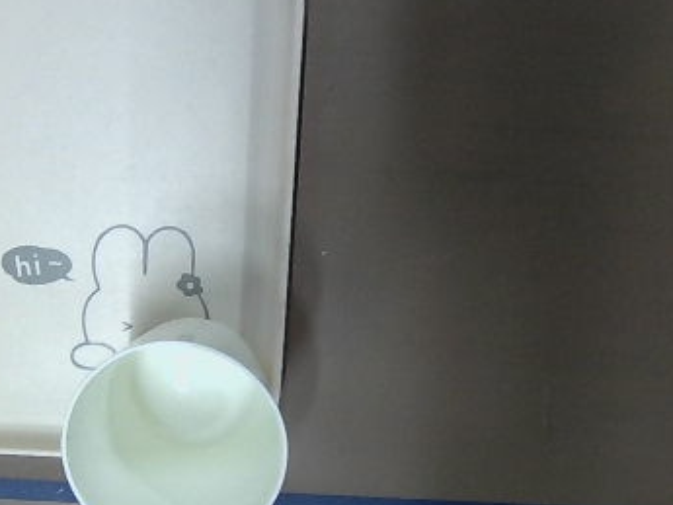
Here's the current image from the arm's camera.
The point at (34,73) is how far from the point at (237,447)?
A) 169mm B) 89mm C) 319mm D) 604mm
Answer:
A
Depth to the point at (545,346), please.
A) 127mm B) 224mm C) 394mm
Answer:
C
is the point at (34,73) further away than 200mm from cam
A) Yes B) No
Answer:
A
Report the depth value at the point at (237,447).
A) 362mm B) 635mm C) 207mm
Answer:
A
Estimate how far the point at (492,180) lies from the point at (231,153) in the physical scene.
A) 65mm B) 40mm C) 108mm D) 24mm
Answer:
C
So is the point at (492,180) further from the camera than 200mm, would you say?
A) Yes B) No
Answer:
A
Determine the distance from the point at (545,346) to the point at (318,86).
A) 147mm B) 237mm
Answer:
A
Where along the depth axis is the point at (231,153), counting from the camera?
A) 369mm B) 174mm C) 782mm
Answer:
A
